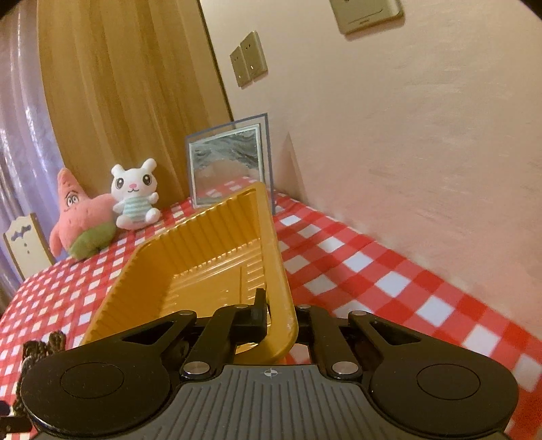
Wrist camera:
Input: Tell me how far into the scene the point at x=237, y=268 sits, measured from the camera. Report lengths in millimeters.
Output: 275mm
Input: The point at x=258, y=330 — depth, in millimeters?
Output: 93mm
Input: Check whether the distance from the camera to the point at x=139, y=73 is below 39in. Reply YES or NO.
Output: YES
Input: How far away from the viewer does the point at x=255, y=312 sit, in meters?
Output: 0.102m
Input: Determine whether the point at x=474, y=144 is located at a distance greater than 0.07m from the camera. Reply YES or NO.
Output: YES
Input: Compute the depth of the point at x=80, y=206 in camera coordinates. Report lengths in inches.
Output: 19.4in
